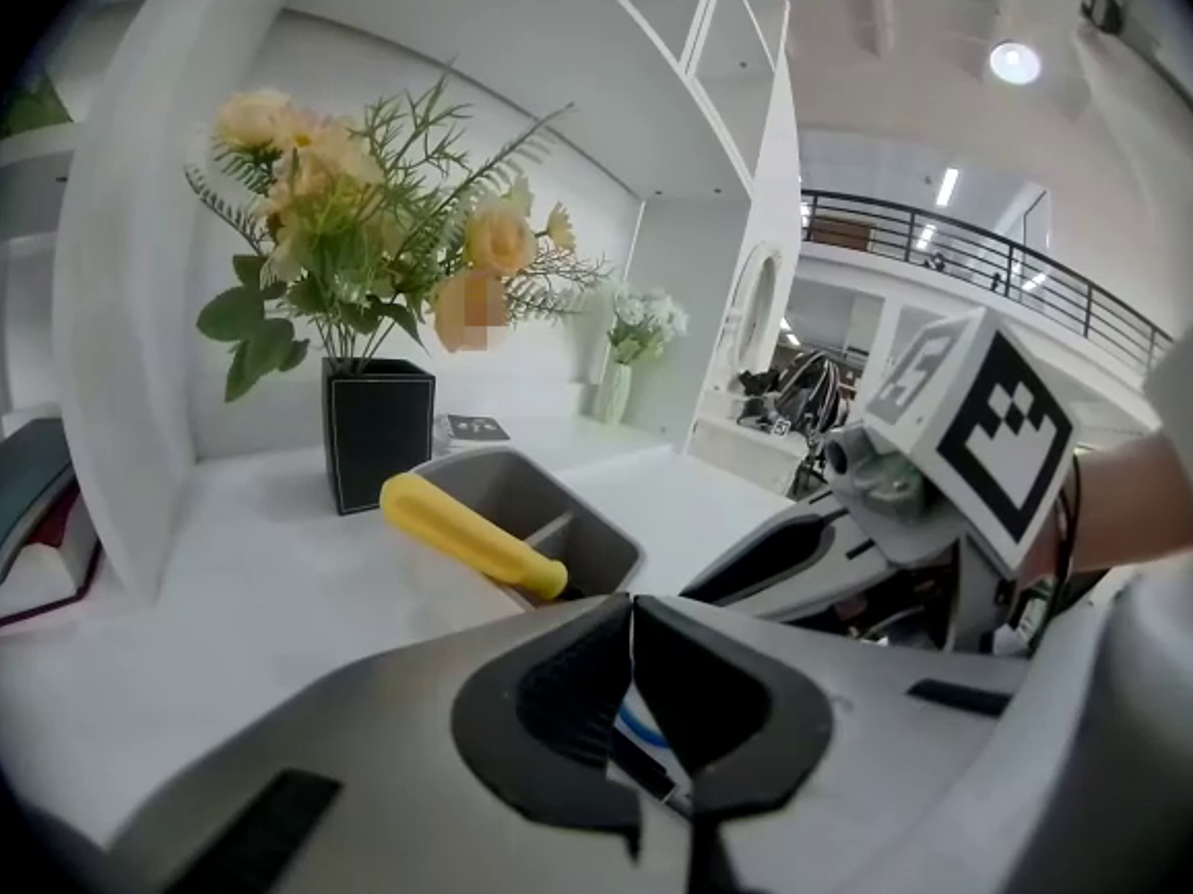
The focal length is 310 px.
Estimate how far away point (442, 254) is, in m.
0.132
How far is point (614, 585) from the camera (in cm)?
19.7
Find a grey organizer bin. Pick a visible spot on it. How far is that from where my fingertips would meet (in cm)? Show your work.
Where the fingertips would meet: pixel (652, 585), depth ≈ 11.0 cm
Grey organizer bin: pixel (581, 527), depth ≈ 20.1 cm
Forward = object depth - fingertip depth = 20.1 - 11.0 = 9.1 cm
Right of the fingertips ≈ -4.1 cm
Down from the fingertips ≈ 0.3 cm
Distance = √(forward² + right² + down²) = √(9.1² + (-4.1)² + 0.3²) = 10.0 cm
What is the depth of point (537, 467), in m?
0.212
